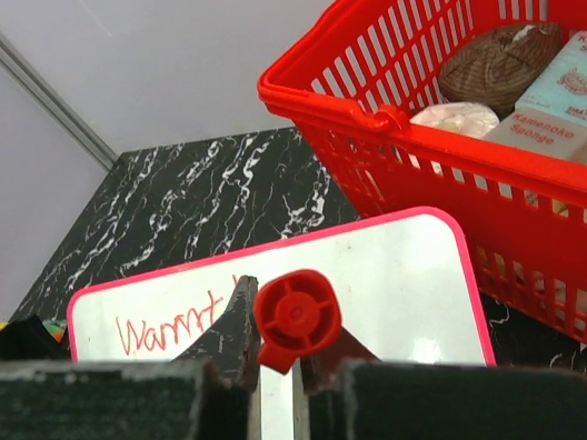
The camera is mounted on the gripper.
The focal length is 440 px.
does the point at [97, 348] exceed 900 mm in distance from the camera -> no
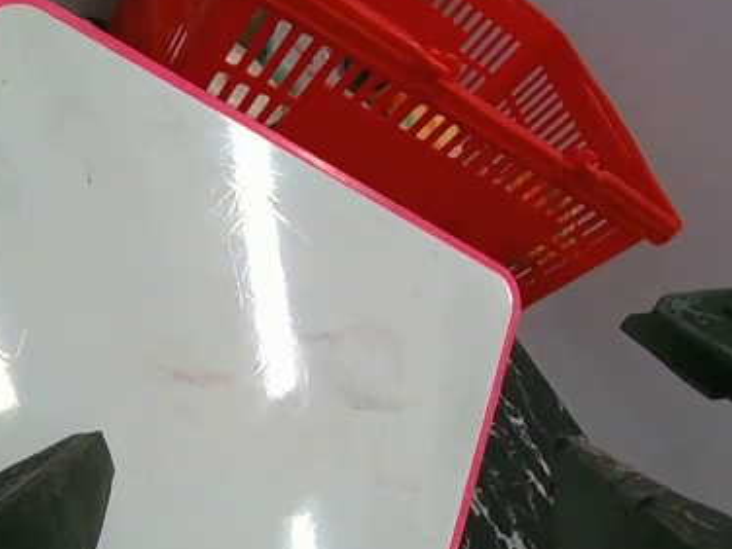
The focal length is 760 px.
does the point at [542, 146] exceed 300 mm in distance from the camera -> yes
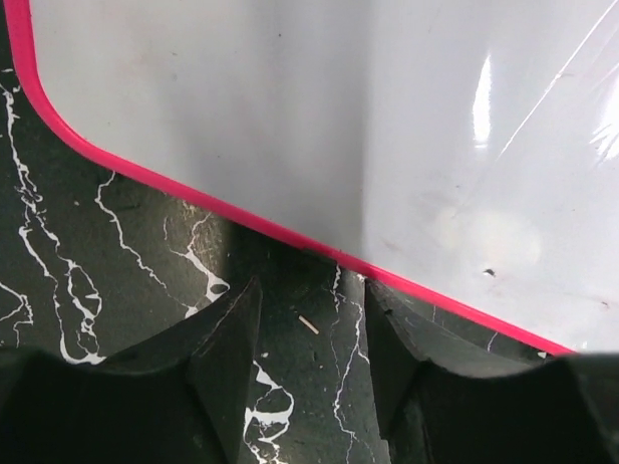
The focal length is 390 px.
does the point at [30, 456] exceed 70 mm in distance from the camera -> no
